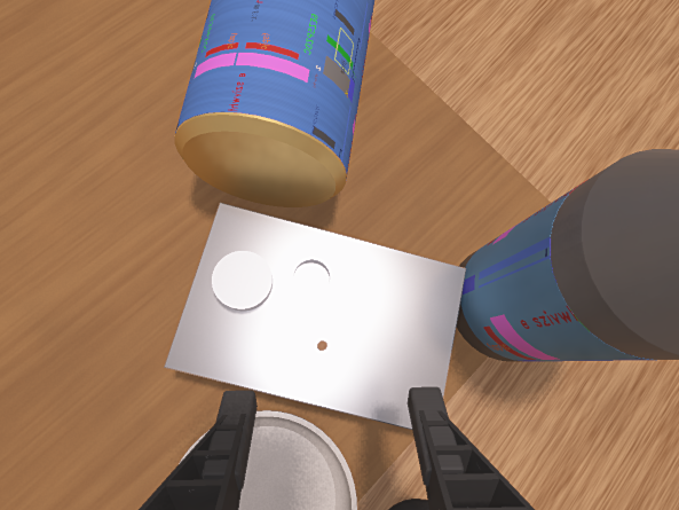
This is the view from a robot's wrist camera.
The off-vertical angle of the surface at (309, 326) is 90°.
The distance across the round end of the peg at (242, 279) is 1 inch.
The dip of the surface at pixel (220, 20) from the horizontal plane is 38°.
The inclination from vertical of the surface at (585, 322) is 1°.
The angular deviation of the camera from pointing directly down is 16°.
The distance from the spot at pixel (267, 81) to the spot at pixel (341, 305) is 4 inches.
